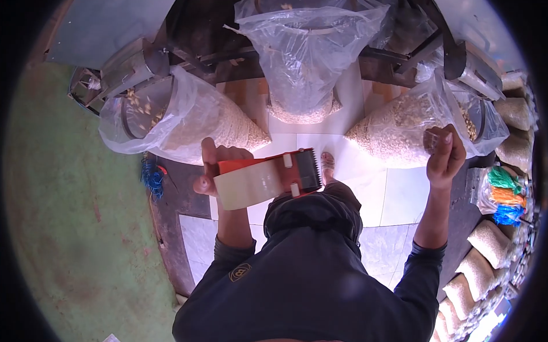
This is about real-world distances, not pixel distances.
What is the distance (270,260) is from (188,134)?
692 millimetres

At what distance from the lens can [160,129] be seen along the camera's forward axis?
436 millimetres

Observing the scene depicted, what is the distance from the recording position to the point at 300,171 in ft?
0.780

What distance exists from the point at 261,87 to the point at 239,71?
1.134ft

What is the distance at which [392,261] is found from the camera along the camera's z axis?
4.958 feet

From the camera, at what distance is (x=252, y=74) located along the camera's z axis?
149.4 centimetres

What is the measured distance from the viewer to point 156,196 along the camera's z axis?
6.103 ft

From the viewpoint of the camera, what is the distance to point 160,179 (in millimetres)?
1807

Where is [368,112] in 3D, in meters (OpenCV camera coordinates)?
(0.834, -0.517, 1.354)

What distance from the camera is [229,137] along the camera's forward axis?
97.9 cm

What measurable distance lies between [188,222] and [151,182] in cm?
69.1

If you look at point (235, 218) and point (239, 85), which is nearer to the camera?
point (235, 218)

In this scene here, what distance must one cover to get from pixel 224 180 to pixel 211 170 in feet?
0.206

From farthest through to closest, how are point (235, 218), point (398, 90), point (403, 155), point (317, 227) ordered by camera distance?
point (398, 90) → point (403, 155) → point (317, 227) → point (235, 218)

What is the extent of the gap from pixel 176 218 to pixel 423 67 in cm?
306.4

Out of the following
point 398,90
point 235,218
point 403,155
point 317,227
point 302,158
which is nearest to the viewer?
point 302,158

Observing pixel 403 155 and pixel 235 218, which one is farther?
pixel 403 155

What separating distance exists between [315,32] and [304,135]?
41.87 inches

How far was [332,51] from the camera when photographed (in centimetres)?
47.2

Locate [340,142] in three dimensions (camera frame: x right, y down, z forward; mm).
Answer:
(553, -240, 1407)

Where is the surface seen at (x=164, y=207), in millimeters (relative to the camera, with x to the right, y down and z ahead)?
(-1379, 456, 1892)

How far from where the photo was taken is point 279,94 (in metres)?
0.977
